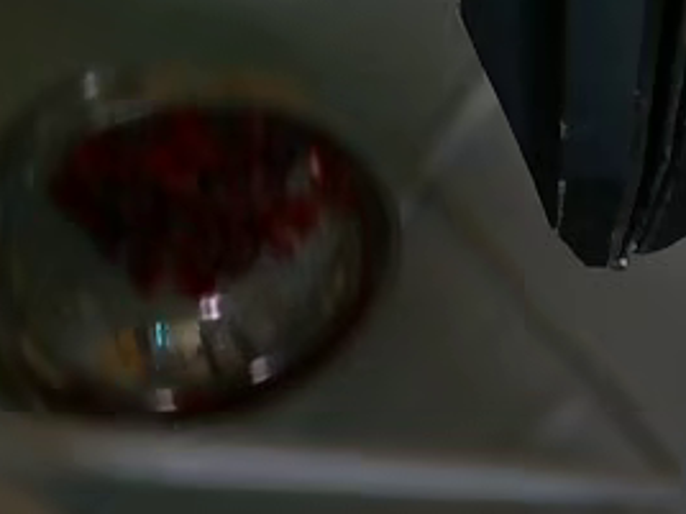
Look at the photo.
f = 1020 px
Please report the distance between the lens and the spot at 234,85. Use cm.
In camera coordinates, the spot at 234,85 has a depth of 37.8 cm.

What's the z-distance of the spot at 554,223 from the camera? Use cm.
The range from the camera to the spot at 554,223 is 9.6 cm.

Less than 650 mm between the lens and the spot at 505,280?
yes

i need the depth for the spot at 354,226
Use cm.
Relative to the camera, the spot at 354,226 sits at a depth of 41.5 cm.

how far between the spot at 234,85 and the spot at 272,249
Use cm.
Taking depth into account, the spot at 234,85 and the spot at 272,249 are 7.6 cm apart.

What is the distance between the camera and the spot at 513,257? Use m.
The range from the camera to the spot at 513,257 is 0.460 m.

